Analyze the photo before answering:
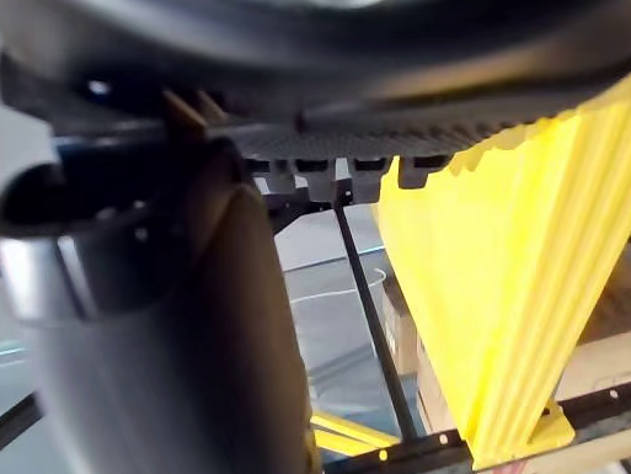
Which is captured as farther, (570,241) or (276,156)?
(570,241)

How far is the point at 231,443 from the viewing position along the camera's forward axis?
0.056m

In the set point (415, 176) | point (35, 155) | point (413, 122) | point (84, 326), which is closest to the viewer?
point (84, 326)

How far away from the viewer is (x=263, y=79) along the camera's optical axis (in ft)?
0.186

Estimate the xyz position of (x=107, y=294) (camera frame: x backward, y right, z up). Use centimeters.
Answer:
(-4.1, -2.3, -0.7)

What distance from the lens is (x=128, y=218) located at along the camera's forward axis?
42mm

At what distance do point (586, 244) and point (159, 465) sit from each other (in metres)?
0.191

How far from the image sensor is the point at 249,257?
60 millimetres

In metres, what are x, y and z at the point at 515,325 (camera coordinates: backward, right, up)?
(-0.215, 0.115, -0.051)

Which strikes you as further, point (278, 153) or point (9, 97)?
point (278, 153)

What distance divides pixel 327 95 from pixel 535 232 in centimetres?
14.5

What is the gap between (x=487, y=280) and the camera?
0.718ft

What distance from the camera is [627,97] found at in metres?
0.118

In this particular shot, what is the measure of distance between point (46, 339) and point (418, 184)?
0.107 metres

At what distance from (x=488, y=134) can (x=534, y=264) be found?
128mm

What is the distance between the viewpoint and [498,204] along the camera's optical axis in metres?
0.188

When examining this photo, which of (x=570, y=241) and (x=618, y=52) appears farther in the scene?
(x=570, y=241)

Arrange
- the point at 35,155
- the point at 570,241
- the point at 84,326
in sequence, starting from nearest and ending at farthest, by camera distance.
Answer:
the point at 84,326
the point at 570,241
the point at 35,155

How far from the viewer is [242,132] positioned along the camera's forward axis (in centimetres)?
6.7

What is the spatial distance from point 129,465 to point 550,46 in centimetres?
8.5

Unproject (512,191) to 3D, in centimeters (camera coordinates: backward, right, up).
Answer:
(-17.4, 9.2, 2.1)

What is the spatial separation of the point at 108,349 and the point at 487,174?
19.3cm

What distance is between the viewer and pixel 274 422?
0.213 feet
